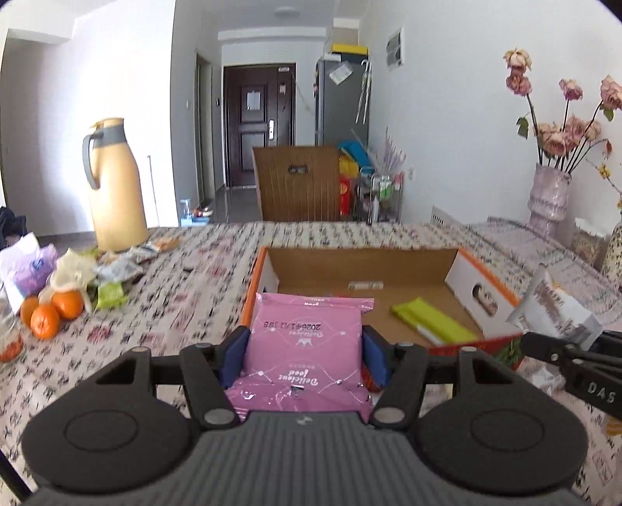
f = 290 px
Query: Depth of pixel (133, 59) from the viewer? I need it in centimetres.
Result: I'd estimate 190.9 centimetres.
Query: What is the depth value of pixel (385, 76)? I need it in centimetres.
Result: Maybe 216.0 centimetres.
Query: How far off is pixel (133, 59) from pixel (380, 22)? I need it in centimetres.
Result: Estimated: 240.4 centimetres.
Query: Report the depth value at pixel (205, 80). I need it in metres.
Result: About 3.296 metres.
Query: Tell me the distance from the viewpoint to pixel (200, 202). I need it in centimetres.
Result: Close to 344.3 centimetres.
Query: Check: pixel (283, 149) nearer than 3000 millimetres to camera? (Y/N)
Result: Y.
